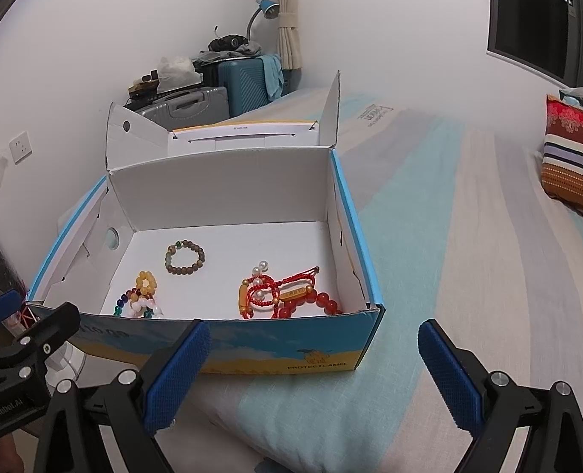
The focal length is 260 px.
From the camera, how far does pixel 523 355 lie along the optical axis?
7.56 inches

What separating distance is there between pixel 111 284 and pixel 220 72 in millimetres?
1058

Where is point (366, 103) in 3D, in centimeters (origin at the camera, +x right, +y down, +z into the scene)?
(32.8, -61.8, 106.1)

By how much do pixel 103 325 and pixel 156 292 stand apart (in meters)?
0.146

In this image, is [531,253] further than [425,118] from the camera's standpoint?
No

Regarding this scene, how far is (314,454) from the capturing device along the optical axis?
0.553 feet

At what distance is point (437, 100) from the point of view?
3.240ft

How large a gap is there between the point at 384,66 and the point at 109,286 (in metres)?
1.367

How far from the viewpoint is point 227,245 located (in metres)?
0.360

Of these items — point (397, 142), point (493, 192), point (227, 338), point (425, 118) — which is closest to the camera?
point (227, 338)

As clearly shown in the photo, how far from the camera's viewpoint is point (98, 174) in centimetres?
86.1

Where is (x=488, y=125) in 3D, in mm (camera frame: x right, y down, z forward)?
(904, -547, 891)

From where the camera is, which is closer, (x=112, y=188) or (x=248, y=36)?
(x=112, y=188)

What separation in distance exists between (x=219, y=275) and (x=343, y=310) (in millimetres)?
160

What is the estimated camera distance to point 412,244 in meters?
0.352

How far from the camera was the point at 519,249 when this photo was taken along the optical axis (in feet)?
1.100

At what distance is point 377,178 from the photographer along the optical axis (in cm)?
52.9

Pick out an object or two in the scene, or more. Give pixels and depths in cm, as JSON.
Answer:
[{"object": "striped pale blue bed", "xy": [459, 238], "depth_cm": 36.3}]
